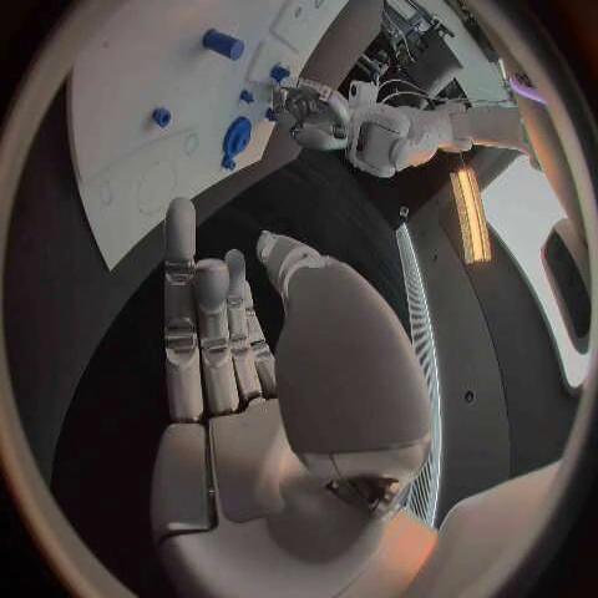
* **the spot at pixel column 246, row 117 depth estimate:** 21.6 cm
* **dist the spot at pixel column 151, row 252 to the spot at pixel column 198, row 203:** 11.5 cm
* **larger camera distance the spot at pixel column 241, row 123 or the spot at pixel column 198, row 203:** The spot at pixel column 198, row 203
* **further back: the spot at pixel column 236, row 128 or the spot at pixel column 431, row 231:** The spot at pixel column 431, row 231
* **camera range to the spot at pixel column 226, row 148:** 22.4 cm
